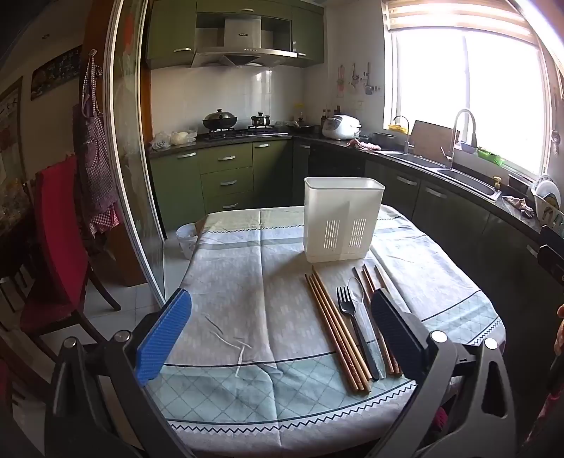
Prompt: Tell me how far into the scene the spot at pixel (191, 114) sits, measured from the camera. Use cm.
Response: From where the picture was taken, the spot at pixel (191, 114) is about 181.1cm away.

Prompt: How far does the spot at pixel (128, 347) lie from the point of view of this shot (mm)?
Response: The range from the camera to the spot at pixel (128, 347) is 58mm.

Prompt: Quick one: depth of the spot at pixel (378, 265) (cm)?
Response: From where the picture was taken, the spot at pixel (378, 265) is about 41.0cm away.

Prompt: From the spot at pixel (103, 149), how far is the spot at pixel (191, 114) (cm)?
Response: The 3D distance between the spot at pixel (103, 149) and the spot at pixel (191, 114) comes to 130.9cm.

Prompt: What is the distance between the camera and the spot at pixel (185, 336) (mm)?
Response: The depth of the spot at pixel (185, 336) is 271mm.

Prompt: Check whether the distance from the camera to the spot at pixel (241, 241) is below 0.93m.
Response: yes

